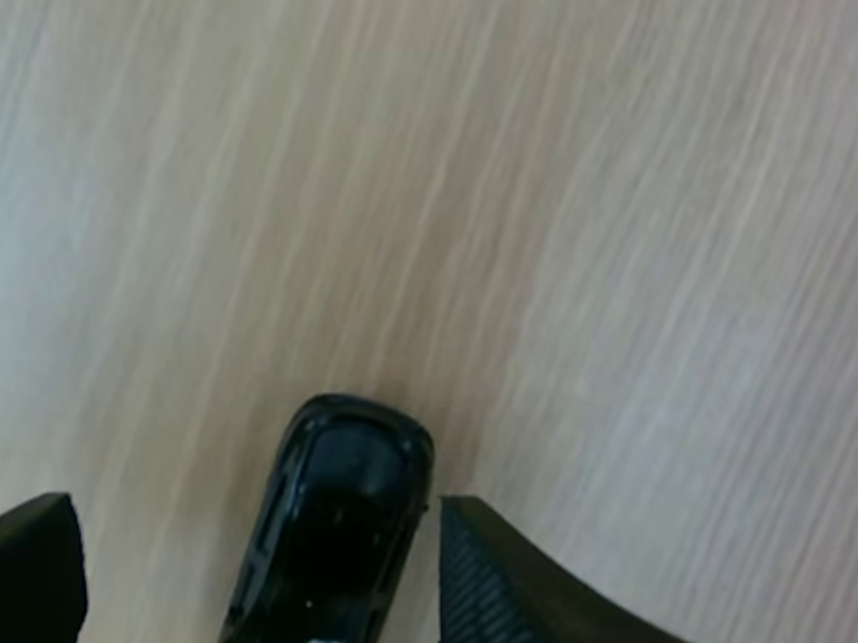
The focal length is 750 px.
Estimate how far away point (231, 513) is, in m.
0.151
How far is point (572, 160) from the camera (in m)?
0.142
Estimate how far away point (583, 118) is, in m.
0.141
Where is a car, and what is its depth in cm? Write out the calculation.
Pixel: (322, 593)
Opposite edges: (247, 550), (391, 598)
Apparent size = sqrt((391 - 247)^2 + (598 - 550)^2) = 152 px
True size: about 2.7 cm
Distance from the camera = focal length * true size / apparent size = 750 * 2.7 / 152 = 13.3 cm
